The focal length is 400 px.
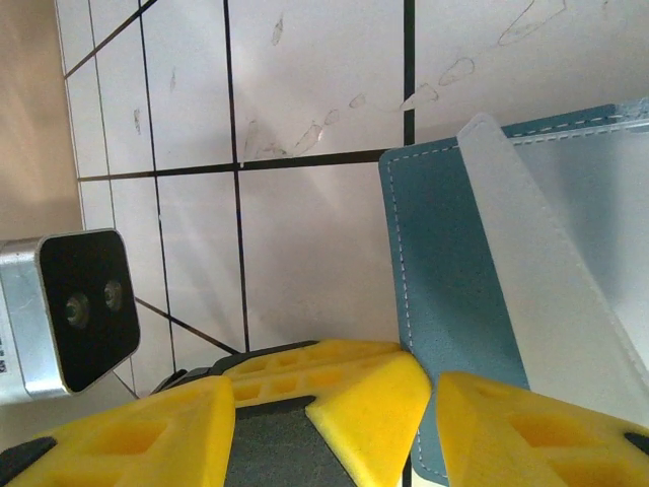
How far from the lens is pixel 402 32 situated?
11.9cm

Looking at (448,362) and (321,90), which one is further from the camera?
(321,90)

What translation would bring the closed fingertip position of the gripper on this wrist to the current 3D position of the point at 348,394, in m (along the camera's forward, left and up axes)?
(0.012, -0.004, -0.004)

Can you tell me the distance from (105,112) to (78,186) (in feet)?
0.423

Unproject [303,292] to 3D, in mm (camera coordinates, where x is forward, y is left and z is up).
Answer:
(170, 9, -19)

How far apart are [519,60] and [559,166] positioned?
0.097 feet

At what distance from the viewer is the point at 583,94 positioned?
8.9 cm

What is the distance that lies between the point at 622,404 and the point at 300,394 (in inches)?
2.92

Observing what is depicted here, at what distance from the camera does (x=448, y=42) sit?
0.109 metres

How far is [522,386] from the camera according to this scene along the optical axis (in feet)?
0.331

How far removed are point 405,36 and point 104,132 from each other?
29.5cm

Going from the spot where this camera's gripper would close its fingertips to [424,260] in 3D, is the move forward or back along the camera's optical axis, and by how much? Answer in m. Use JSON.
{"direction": "forward", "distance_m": 0.019}

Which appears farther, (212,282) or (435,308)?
(212,282)

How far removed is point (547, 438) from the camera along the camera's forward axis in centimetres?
7.2

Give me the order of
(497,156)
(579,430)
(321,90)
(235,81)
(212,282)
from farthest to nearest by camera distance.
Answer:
(212,282)
(235,81)
(321,90)
(497,156)
(579,430)

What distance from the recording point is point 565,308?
0.090 m

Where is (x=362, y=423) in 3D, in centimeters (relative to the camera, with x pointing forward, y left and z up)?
(10.4, -1.0, -4.6)

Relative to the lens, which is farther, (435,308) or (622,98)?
(435,308)

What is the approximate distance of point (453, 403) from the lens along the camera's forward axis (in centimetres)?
8.1

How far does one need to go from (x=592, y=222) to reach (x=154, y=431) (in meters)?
0.098

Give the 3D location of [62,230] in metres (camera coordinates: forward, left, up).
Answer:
(0.479, 0.316, 0.021)

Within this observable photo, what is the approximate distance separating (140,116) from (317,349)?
21.9 centimetres

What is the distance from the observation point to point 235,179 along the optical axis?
196mm

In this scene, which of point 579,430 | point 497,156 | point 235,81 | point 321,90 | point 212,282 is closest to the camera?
point 579,430

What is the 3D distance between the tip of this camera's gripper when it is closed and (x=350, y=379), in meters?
0.019

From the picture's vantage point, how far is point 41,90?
0.443m

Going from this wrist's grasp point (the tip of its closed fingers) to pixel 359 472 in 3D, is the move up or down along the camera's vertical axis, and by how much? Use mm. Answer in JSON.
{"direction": "down", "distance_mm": 22}
